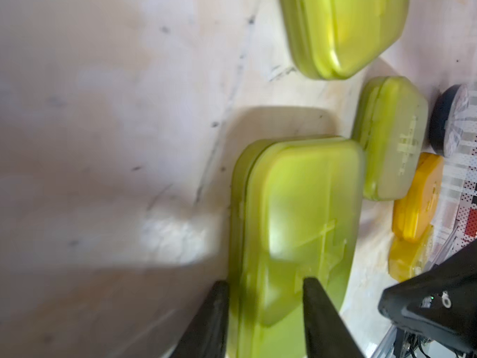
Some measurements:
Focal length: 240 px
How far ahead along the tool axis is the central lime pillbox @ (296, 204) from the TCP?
0.9 cm
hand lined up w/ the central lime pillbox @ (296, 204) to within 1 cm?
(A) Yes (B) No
(B)
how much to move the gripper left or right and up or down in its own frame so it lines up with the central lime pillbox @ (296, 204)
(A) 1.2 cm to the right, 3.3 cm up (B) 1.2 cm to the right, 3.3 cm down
(A)
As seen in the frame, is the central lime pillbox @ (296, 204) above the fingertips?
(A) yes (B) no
(A)
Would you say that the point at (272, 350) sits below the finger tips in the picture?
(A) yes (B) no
(A)
